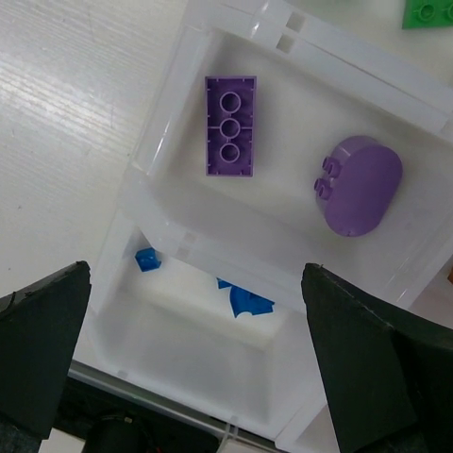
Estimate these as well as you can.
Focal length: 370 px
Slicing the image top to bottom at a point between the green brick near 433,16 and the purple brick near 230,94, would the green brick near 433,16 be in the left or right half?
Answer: right
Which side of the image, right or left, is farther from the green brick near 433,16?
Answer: left
